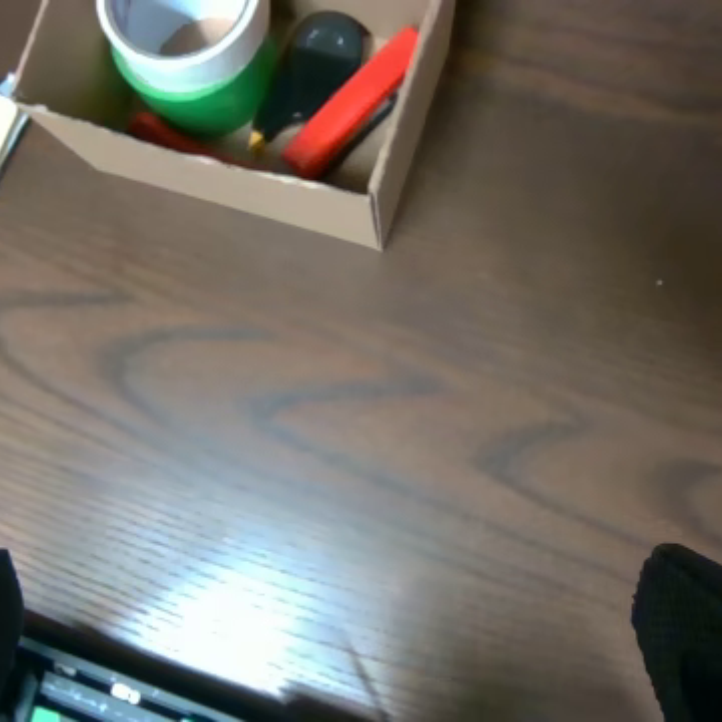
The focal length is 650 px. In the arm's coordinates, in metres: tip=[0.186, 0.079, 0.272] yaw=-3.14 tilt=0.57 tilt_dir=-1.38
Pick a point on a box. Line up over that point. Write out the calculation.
Box: at (77, 99)
Where the gripper would land: (384, 483)
Error right in the picture ≈ -0.169 m
Error up in the picture ≈ 0.211 m
Picture right, in the arm's axes = (cos(yaw), sin(yaw)) = (cos(-3.14), sin(-3.14)) = (-1.000, -0.002)
Picture up, in the arm's axes = (-sin(yaw), cos(yaw)) = (0.002, -1.000)
Move = error right × picture right + error up × picture up = -0.169 × (-1.000, -0.002) + 0.211 × (0.002, -1.000) = (0.169, -0.211) m
Goal = tip + move = (0.186, 0.079) + (0.169, -0.211) = (0.355, -0.132) m
Length of the move = √(0.169² + (-0.211)²) = 0.270 m
Lined up before moving (within 0.02 m)? 0.270 ≥ 0.02, so no
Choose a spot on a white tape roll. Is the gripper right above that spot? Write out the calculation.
White tape roll: at (165, 71)
Where the gripper would land: (384, 483)
Error right in the picture ≈ -0.101 m
Error up in the picture ≈ 0.197 m
Picture right, in the arm's axes = (cos(yaw), sin(yaw)) = (cos(-3.14), sin(-3.14)) = (-1.000, -0.002)
Picture up, in the arm's axes = (-sin(yaw), cos(yaw)) = (0.002, -1.000)
Move = error right × picture right + error up × picture up = -0.101 × (-1.000, -0.002) + 0.197 × (0.002, -1.000) = (0.101, -0.197) m
Goal = tip + move = (0.186, 0.079) + (0.101, -0.197) = (0.287, -0.118) m
Length of the move = √(0.101² + (-0.197)²) = 0.221 m
Lined up (within 0.02 m)? 0.221 ≥ 0.02, so no
